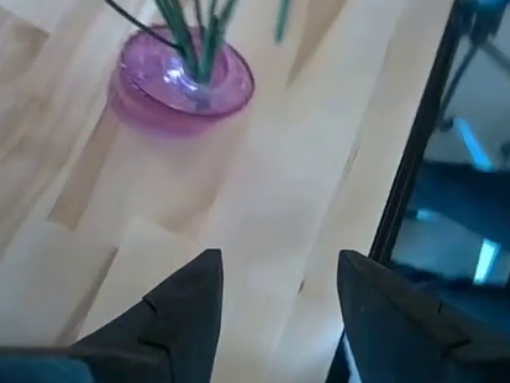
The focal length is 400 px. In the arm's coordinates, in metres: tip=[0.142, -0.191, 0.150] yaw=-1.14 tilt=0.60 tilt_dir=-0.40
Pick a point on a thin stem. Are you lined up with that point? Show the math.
Thin stem: pixel (124, 12)
Spot straight below the gripper: (151, 239)
Offset right in the picture ≈ -0.020 m
Offset up in the picture ≈ 0.141 m
Picture right, in the arm's axes = (cos(yaw), sin(yaw)) = (cos(-1.14), sin(-1.14)) = (0.418, -0.909)
Picture up, in the arm's axes = (-sin(yaw), cos(yaw)) = (0.909, 0.418)
Move = offset right · picture right + offset up · picture up = -0.020 · (0.418, -0.909) + 0.141 · (0.909, 0.418) = (0.120, 0.077) m
Goal = tip + move = (0.142, -0.191) + (0.120, 0.077) = (0.262, -0.114) m
Length of the move = √(0.120² + 0.077²) = 0.143 m
Lined up (within 0.02 m)? 0.143 ≥ 0.02, so no
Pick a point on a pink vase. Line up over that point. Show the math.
Pink vase: pixel (169, 105)
Spot straight below the gripper: (151, 239)
Offset right in the picture ≈ -0.007 m (as if seen from straight overhead; perspective puts the point's pixel right of the landing spot)
Offset up in the picture ≈ 0.069 m
Picture right, in the arm's axes = (cos(yaw), sin(yaw)) = (cos(-1.14), sin(-1.14)) = (0.418, -0.909)
Picture up, in the arm's axes = (-sin(yaw), cos(yaw)) = (0.909, 0.418)
Move = offset right · picture right + offset up · picture up = -0.007 · (0.418, -0.909) + 0.069 · (0.909, 0.418) = (0.060, 0.035) m
Goal = tip + move = (0.142, -0.191) + (0.060, 0.035) = (0.202, -0.156) m
Length of the move = √(0.060² + 0.035²) = 0.069 m
Lined up before the move (within 0.02 m)? 0.069 ≥ 0.02, so no
